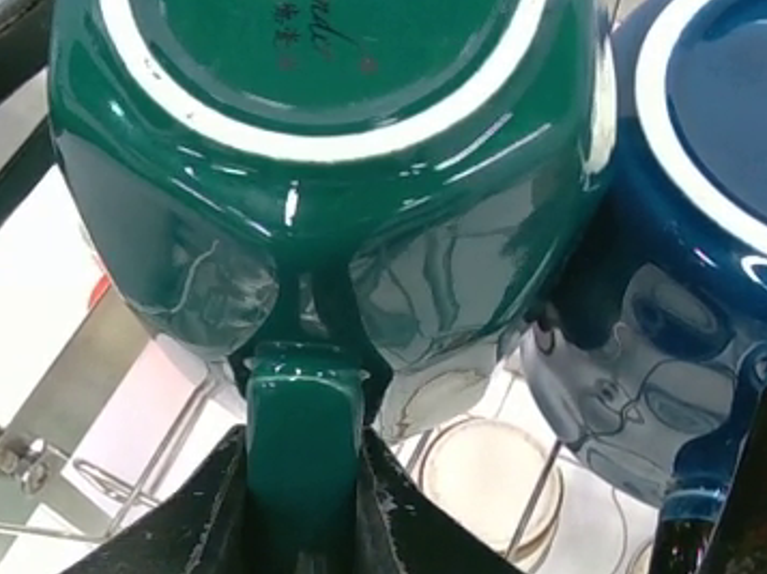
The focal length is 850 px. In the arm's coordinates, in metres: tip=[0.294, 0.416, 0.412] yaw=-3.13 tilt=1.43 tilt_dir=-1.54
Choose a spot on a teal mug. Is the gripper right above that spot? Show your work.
Teal mug: at (334, 74)
Where the gripper would land: (301, 441)
Gap right in the image ~ 0.014 m
Gap up in the image ~ 0.013 m
Image right, in the arm's axes = (cos(yaw), sin(yaw)) = (cos(-3.13), sin(-3.13)) = (-1.000, -0.012)
Image up, in the arm's axes = (-sin(yaw), cos(yaw)) = (0.012, -1.000)
Move = gap right * image right + gap up * image up = 0.014 * (-1.000, -0.012) + 0.013 * (0.012, -1.000) = (-0.014, -0.013) m
Target = tip + move = (0.294, 0.416) + (-0.014, -0.013) = (0.280, 0.403) m
Distance to move = sqrt((-0.014)**2 + (-0.013)**2) = 0.019 m
Lined up (within 0.02 m)? 0.019 < 0.02, so yes
